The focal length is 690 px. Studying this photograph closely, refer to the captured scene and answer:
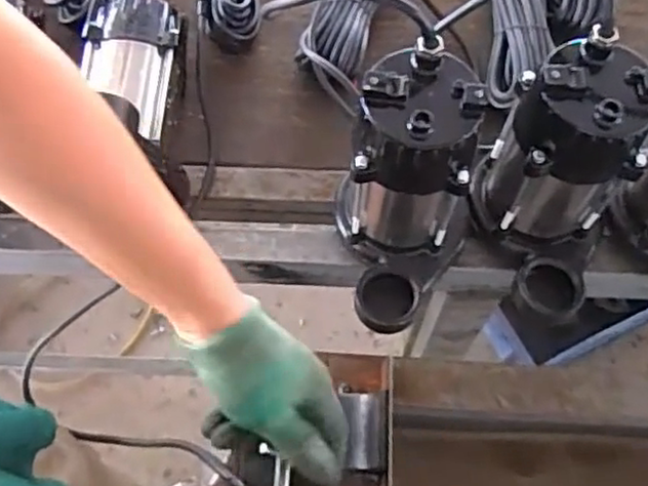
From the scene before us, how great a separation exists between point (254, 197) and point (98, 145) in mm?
279

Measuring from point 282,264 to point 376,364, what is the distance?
0.125m

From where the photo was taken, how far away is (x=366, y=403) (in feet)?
1.872

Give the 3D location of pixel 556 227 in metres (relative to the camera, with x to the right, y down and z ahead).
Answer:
(0.203, -0.015, 0.603)

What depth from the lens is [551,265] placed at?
606 millimetres

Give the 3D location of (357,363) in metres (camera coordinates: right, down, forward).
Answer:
(0.028, 0.102, 0.602)

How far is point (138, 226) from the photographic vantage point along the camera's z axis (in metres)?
0.412

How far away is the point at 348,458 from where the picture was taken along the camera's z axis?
1.850ft

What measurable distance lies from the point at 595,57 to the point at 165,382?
1097 mm

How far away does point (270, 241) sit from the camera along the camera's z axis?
2.106ft

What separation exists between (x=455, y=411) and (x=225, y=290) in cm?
25.5

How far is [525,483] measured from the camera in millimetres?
802

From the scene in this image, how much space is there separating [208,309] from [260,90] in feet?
1.107

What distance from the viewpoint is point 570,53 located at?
1.640ft

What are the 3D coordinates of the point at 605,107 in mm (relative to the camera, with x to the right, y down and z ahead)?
(193, -94, 468)

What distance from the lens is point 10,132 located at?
366mm

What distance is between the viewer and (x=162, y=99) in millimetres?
617
